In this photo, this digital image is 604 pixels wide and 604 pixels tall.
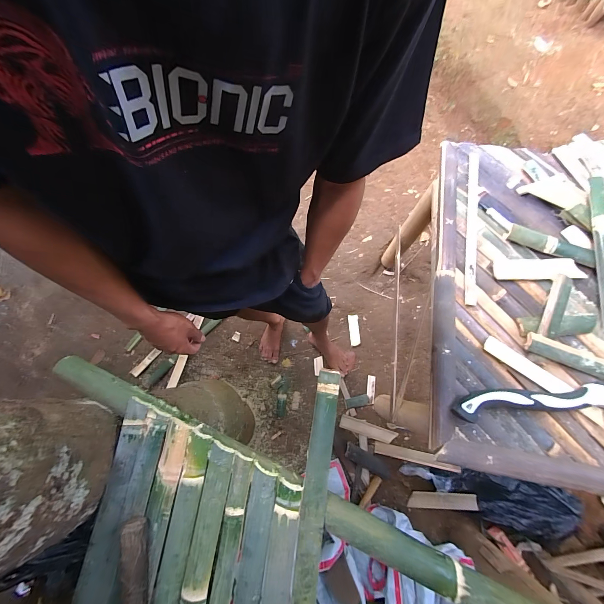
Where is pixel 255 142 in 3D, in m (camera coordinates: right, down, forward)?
(-0.041, -0.142, 0.240)

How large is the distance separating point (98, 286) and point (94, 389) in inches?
10.90

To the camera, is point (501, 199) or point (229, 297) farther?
point (501, 199)

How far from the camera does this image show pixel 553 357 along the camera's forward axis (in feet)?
1.802

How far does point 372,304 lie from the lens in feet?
4.283

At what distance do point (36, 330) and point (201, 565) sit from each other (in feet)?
4.524

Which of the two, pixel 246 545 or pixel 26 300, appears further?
pixel 26 300

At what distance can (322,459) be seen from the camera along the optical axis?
0.441m

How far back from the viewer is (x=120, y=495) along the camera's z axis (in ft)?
1.444

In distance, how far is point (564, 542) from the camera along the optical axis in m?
0.952

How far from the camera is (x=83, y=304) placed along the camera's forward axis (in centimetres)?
126.7

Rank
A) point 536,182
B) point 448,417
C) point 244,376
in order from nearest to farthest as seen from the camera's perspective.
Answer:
point 448,417 < point 536,182 < point 244,376

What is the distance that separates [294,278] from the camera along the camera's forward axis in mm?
535

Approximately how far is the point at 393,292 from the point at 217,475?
1.105 meters

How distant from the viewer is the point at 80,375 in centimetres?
50.9

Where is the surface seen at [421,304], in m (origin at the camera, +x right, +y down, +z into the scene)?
(0.553, 0.012, 1.254)

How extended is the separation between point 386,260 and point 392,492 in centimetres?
98.5

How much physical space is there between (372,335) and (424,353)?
0.235 meters

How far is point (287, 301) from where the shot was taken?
0.555m

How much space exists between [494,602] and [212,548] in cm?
41.7

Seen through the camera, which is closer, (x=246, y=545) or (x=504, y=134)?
(x=246, y=545)

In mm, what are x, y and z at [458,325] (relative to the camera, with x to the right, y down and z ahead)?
(343, 52, 593)

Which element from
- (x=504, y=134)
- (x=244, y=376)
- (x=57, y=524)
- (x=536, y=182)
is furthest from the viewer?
(x=504, y=134)
